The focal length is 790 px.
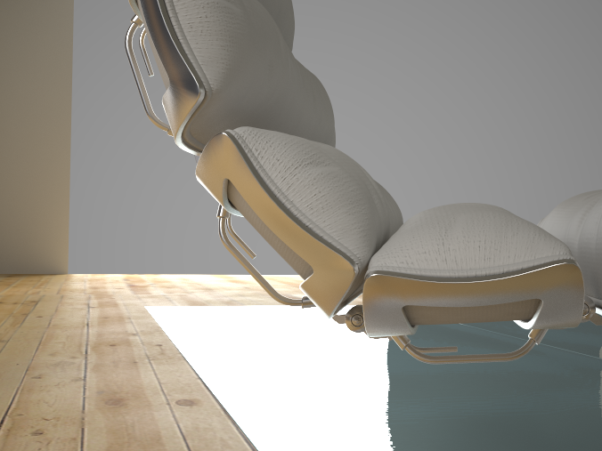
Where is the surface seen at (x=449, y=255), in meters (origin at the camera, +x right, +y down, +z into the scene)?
(0.09, 0.02, 0.46)

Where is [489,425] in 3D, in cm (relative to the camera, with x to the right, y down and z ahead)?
(32, 34, 136)

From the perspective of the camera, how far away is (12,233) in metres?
5.72

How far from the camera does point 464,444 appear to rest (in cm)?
124

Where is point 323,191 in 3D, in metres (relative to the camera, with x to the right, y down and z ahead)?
(0.01, -0.02, 0.48)

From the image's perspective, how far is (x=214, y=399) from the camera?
60.2 inches

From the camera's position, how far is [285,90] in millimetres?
617

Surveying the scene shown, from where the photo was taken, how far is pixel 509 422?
1389mm

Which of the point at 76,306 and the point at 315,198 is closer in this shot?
the point at 315,198

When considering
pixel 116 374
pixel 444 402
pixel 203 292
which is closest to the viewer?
pixel 444 402

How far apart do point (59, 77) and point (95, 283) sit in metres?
1.82

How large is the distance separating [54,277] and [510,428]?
4.57m

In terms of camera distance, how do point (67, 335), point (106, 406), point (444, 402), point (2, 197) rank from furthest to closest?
1. point (2, 197)
2. point (67, 335)
3. point (444, 402)
4. point (106, 406)

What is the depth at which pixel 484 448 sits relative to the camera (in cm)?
122

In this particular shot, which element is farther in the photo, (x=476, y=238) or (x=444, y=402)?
(x=444, y=402)

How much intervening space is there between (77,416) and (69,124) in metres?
4.79

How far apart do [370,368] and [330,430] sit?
63 cm

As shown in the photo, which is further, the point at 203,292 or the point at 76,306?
the point at 203,292

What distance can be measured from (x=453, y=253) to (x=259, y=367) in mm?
1485

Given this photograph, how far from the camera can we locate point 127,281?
509cm

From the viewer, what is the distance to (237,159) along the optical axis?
1.56ft

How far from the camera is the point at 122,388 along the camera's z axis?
1.62m

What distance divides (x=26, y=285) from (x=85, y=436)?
351cm
